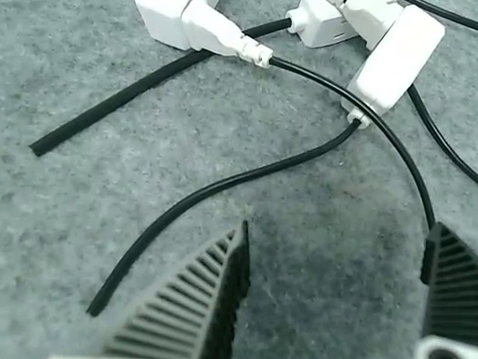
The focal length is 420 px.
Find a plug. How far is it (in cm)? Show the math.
Pixel: (218, 30)
Edge pixels: (184, 11), (247, 61)
Apparent size = √((247 - 184)² + (61 - 11)²) = 80 px
Real size ≈ 3.2 cm
Distance = focal length · real size / apparent size = 420 · 3.2 / 80 = 16.8 cm
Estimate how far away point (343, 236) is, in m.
0.18
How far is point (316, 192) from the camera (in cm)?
18.3
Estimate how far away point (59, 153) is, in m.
0.16
